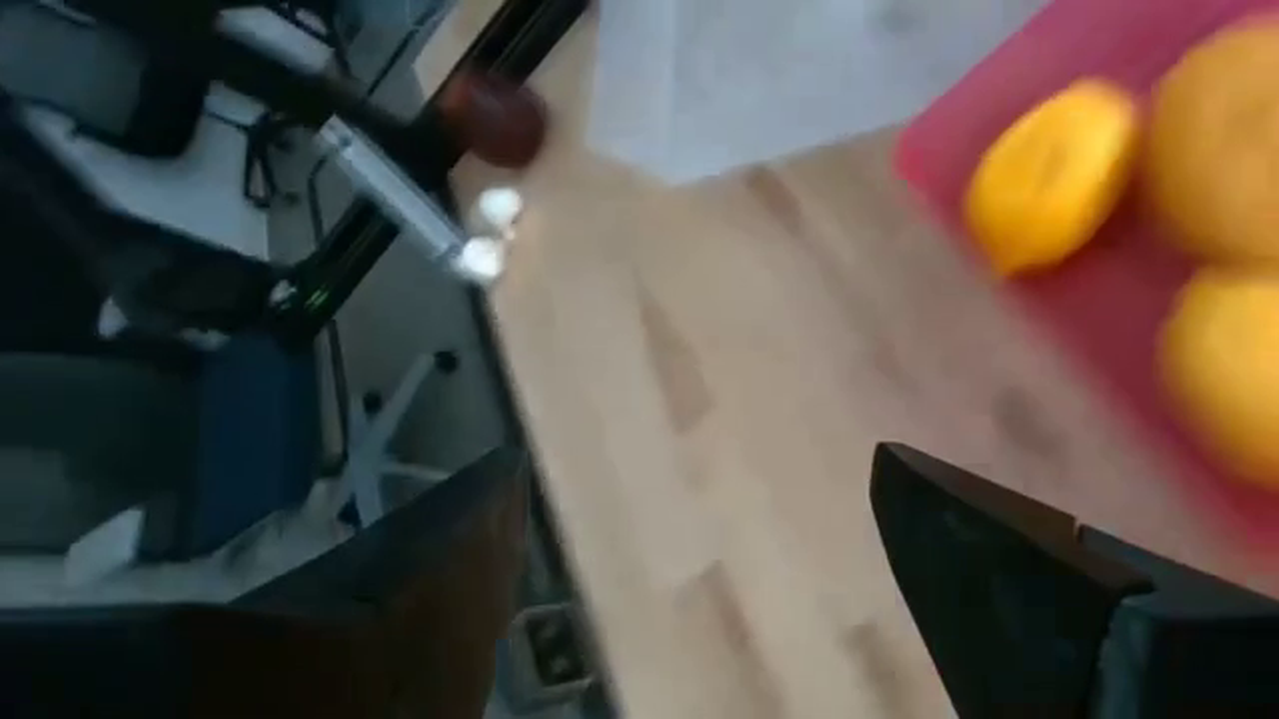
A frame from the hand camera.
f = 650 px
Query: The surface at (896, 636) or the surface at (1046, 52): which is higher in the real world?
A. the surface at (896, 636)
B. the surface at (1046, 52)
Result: B
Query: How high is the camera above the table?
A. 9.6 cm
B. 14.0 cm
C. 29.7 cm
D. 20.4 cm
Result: C
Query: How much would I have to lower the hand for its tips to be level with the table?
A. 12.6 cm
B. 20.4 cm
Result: B
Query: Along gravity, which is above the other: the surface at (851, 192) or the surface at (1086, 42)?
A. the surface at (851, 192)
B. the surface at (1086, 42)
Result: B
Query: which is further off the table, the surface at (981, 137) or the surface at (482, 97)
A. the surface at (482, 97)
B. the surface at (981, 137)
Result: A
